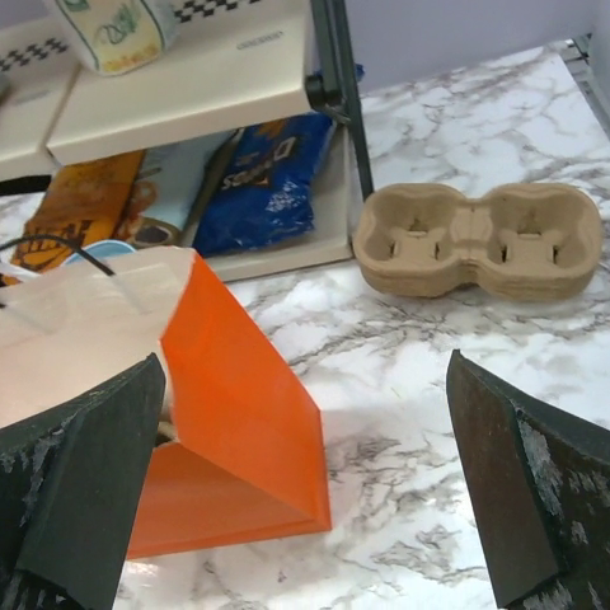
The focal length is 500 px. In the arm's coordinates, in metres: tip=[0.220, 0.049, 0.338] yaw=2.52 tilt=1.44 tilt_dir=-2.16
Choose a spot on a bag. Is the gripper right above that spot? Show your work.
Bag: at (239, 477)
Where the gripper would land: (421, 533)
Gap right in the image: about -0.078 m
Gap up in the image: about 0.006 m
Image right, in the arm's axes = (cos(yaw), sin(yaw)) = (cos(2.52), sin(2.52)) = (-0.813, 0.582)
Image up, in the arm's axes = (-sin(yaw), cos(yaw)) = (-0.582, -0.813)
Move = gap right * image right + gap up * image up = -0.078 * (-0.813, 0.582) + 0.006 * (-0.582, -0.813) = (0.060, -0.050) m
Goal = tip + move = (0.220, 0.049) + (0.060, -0.050) = (0.280, -0.001) m
Distance to move = sqrt(0.060^2 + (-0.050)^2) = 0.078 m
Lined up (within 0.02 m)? 0.078 >= 0.02, so no
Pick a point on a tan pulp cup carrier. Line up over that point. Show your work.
Tan pulp cup carrier: at (525, 242)
Where the gripper would land: (421, 533)
Gap right in the image: about 0.134 m
Gap up in the image: about 0.247 m
Image right, in the arm's axes = (cos(yaw), sin(yaw)) = (cos(2.52), sin(2.52)) = (-0.813, 0.582)
Image up, in the arm's axes = (-sin(yaw), cos(yaw)) = (-0.582, -0.813)
Move = gap right * image right + gap up * image up = 0.134 * (-0.813, 0.582) + 0.247 * (-0.582, -0.813) = (-0.253, -0.123) m
Goal = tip + move = (0.220, 0.049) + (-0.253, -0.123) = (-0.033, -0.074) m
Distance to move = sqrt((-0.253)^2 + (-0.123)^2) = 0.281 m
Already lined up (within 0.02 m)? 0.281 >= 0.02, so no
